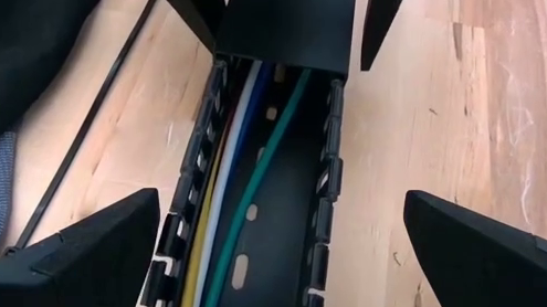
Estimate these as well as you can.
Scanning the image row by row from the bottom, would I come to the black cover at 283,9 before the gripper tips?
no
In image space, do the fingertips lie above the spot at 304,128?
no
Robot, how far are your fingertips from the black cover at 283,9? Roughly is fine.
3 in
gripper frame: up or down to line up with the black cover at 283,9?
up
